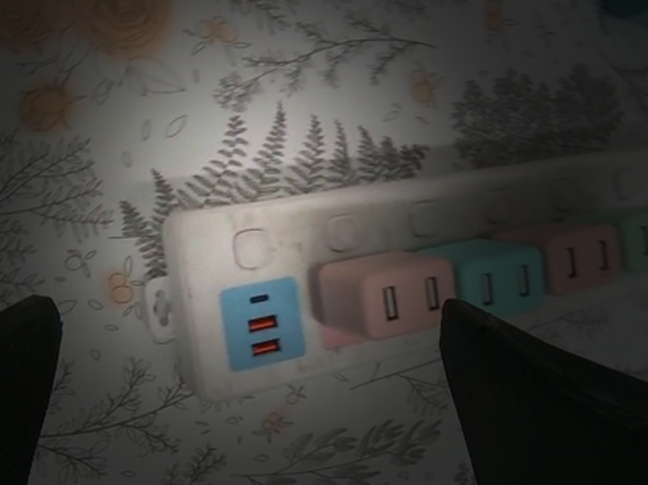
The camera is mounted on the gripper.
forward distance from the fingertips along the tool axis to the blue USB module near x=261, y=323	2.1 inches
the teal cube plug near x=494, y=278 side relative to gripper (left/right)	Right
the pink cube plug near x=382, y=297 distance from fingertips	3.4 inches
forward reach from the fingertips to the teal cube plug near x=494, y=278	2.3 inches
